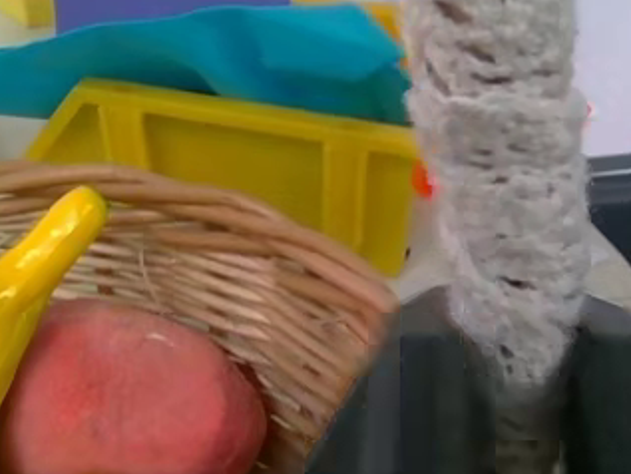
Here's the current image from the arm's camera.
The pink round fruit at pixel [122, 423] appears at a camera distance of 0.20 m.
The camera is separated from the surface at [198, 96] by 0.31 m.
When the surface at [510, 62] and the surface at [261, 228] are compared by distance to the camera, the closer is the surface at [510, 62].
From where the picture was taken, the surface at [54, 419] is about 0.19 m away.
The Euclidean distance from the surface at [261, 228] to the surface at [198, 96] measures 0.11 m.
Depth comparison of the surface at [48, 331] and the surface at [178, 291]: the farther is the surface at [178, 291].
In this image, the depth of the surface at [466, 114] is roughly 0.07 m.
